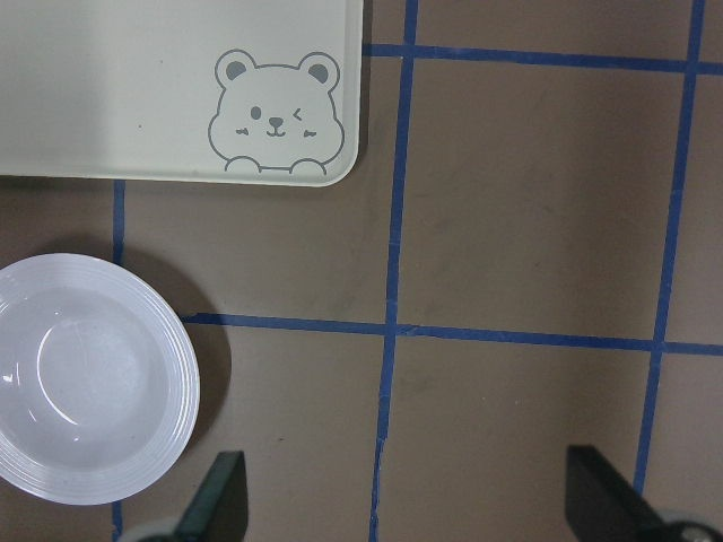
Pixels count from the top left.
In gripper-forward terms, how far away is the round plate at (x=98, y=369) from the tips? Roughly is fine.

304mm

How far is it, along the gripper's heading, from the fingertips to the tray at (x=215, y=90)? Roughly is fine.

303mm

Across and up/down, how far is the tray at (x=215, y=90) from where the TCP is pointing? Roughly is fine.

138mm to the left / 177mm up

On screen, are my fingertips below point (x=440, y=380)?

yes

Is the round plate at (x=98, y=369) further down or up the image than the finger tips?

up

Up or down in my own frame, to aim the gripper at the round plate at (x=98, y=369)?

down

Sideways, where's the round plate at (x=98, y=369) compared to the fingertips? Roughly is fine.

251mm to the left

